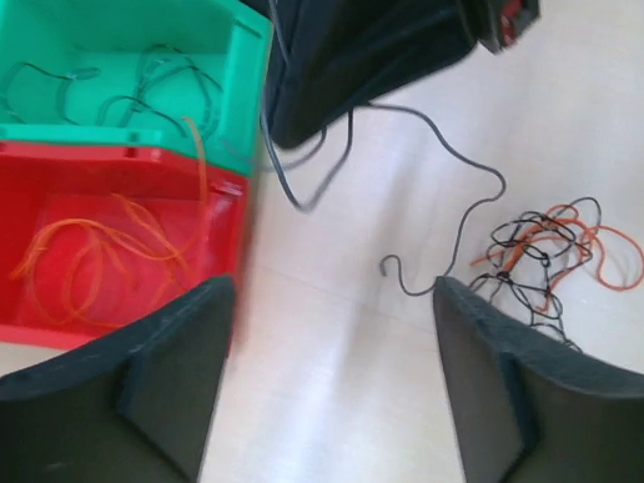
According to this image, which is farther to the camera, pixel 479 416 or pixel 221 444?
pixel 221 444

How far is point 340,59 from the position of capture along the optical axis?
16.0 centimetres

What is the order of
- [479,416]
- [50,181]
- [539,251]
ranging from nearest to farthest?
[479,416], [539,251], [50,181]

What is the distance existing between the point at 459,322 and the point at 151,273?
285 mm

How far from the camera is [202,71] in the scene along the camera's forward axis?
38.1 cm

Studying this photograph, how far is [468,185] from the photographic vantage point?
0.334 metres

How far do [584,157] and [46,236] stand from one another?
39.1 cm

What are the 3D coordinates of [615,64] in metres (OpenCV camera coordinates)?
(0.212, -0.128, 0.334)

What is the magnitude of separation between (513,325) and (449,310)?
0.087ft

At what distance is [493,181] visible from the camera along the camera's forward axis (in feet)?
1.088

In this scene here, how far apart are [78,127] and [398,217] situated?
0.694 ft

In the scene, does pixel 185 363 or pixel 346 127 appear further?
pixel 346 127

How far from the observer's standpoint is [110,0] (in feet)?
1.112

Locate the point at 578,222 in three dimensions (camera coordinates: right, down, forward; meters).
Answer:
(0.172, -0.013, 0.316)

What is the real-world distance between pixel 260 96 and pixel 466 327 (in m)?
0.274

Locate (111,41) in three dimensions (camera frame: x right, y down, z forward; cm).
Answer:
(-16.1, -15.4, 38.0)

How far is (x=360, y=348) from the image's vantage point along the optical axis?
32.3cm

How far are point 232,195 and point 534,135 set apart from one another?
0.213m

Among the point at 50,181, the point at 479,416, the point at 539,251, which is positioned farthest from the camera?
the point at 50,181

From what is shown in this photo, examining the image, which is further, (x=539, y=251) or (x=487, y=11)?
(x=539, y=251)

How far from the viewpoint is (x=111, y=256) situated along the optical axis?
1.185 feet

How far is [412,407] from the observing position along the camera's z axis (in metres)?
0.310

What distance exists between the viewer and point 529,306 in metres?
0.311
